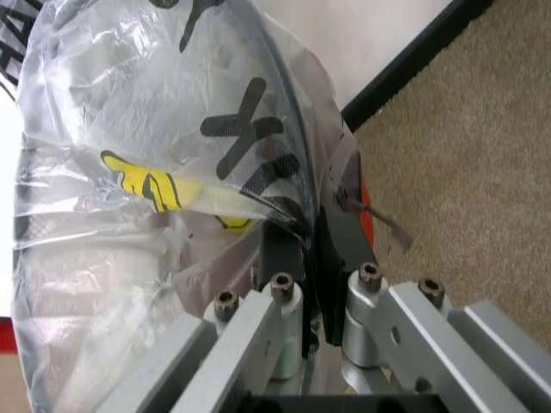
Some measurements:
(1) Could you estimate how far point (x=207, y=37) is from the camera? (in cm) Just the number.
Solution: 11
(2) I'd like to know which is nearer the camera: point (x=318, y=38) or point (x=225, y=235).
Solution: point (x=225, y=235)
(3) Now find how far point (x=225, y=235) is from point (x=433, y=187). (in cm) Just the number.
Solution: 37
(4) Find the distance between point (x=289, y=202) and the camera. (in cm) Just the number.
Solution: 11
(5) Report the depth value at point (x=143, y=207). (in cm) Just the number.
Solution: 17
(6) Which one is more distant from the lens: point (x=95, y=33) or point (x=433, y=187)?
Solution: point (x=433, y=187)
